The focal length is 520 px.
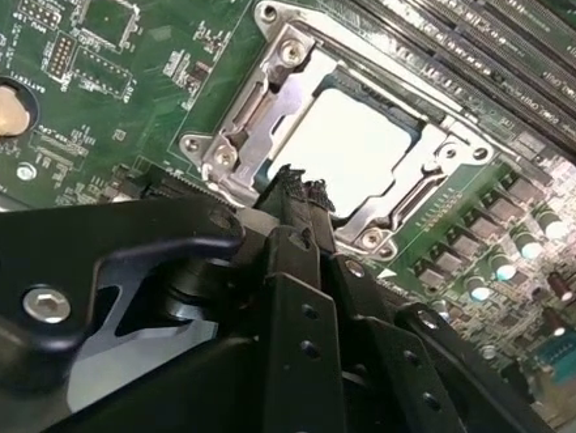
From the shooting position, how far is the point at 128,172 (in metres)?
0.20

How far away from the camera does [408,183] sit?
7.92 inches

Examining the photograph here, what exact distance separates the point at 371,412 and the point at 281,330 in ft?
0.07

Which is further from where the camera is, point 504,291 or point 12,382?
point 504,291

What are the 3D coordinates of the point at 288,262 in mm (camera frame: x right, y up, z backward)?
(0, -10, -114)

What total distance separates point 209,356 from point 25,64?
150mm

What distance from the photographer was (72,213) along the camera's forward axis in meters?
0.09

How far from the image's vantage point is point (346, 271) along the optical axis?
0.12 meters

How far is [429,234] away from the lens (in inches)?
8.71

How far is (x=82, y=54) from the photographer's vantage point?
0.587 ft

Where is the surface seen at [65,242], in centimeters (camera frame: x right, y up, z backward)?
(-3.5, -0.4, -8.0)

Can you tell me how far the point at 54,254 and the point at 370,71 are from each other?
13.3cm

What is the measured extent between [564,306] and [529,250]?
4.9cm

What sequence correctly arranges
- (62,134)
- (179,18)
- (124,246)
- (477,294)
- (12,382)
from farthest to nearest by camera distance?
(477,294) > (62,134) > (179,18) > (124,246) > (12,382)

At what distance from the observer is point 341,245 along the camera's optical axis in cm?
21.8

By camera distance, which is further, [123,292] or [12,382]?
[123,292]

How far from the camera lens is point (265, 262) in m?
0.11
